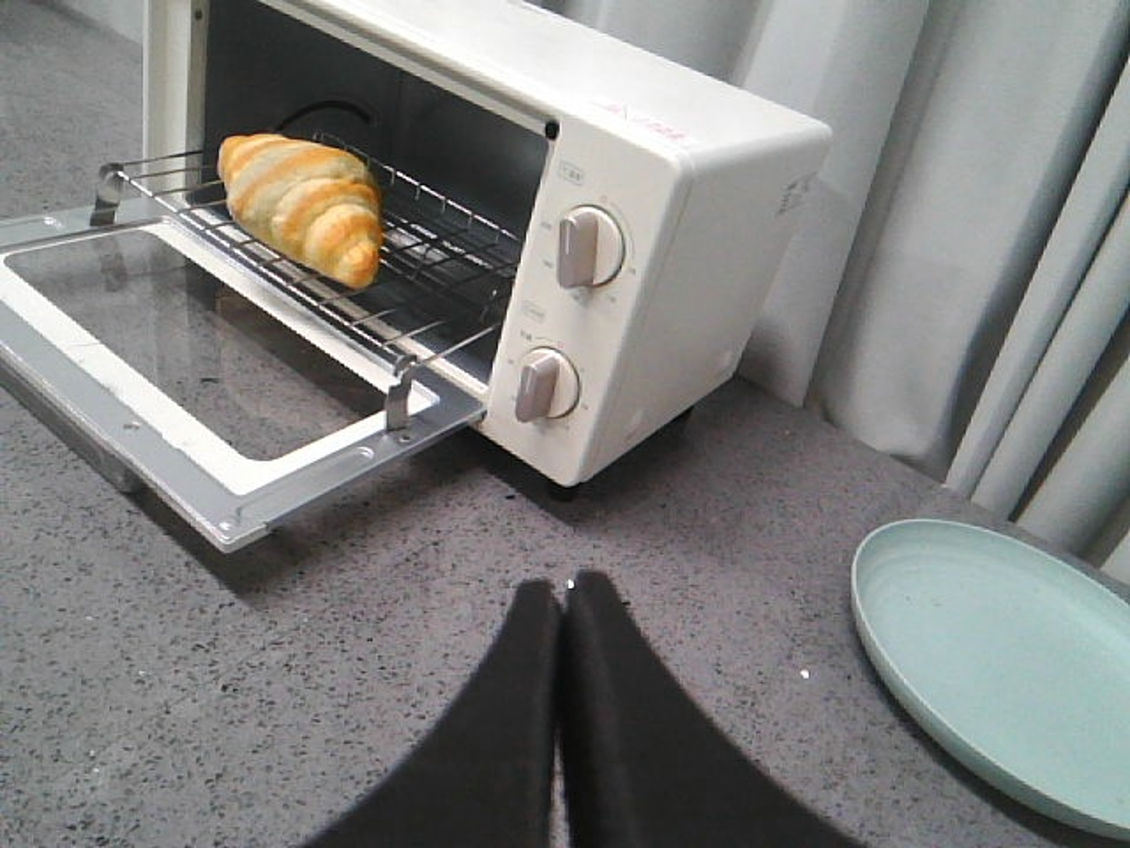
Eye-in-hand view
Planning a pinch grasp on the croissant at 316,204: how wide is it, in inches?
2.5 in

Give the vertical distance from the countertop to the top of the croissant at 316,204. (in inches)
5.0 in

